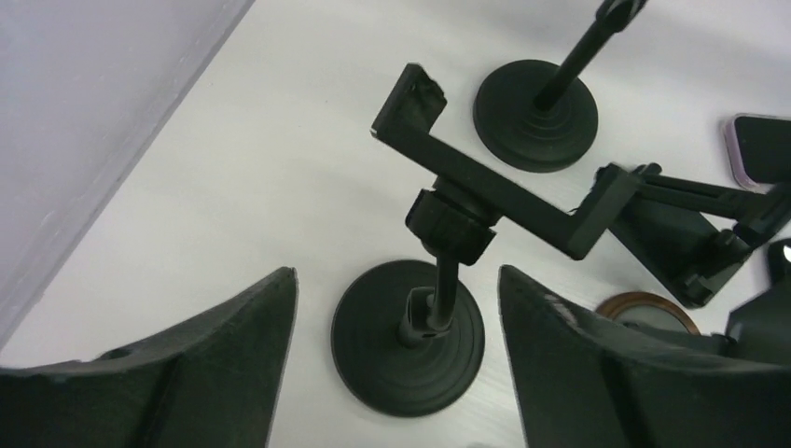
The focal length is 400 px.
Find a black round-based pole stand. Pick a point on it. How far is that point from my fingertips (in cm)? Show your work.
Where the fingertips would meet: pixel (396, 276), depth ≈ 14.9 cm
Black round-based pole stand: pixel (536, 139), depth ≈ 34.7 cm
Ahead = object depth − fingertip depth = 34.7 − 14.9 = 19.8 cm
Right of the fingertips ≈ 11.8 cm
Down from the fingertips ≈ -9.3 cm
Straight-line distance = √(ahead² + right² + down²) = √(19.8² + 11.8² + (-9.3)²) = 24.9 cm
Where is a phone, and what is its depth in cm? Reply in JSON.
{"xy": [756, 133], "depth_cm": 36.9}
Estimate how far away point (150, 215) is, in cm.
32.0
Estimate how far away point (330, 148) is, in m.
0.348
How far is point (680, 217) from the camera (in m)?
0.337
